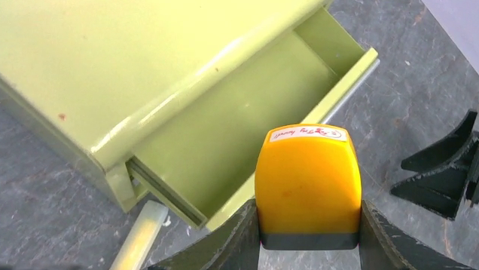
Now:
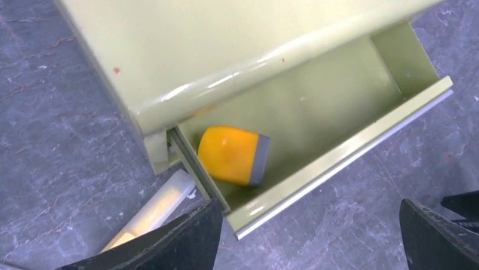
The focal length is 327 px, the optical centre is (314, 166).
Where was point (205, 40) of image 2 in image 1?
[138, 69]
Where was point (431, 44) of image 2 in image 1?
[353, 23]
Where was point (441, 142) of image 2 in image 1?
[387, 110]
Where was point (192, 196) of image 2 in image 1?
[167, 223]
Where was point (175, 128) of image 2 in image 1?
[132, 158]
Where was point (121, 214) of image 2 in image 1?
[102, 260]
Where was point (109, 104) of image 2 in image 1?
[58, 157]
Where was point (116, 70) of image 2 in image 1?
[61, 116]
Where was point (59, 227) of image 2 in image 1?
out of view
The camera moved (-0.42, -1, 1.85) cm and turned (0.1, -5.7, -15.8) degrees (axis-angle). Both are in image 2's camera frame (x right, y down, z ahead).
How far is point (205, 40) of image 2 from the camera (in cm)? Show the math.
Match in image 1: (138, 69)
Lens distortion: small
Corrected for the turn = (138, 69) rotated by (-0.1, 5.7, 15.8) degrees = (209, 36)
Parallax in x = 209 - 205 = 4 px, too small to triangulate
Estimated depth ≈ 17.6 cm
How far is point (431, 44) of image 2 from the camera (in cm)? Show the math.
Match in image 1: (353, 23)
Lens distortion: small
Corrected for the turn = (353, 23) rotated by (-0.1, 5.7, 15.8) degrees = (425, 41)
Parallax in x = 425 - 431 = -6 px, too small to triangulate
Estimated depth ≈ 50.3 cm
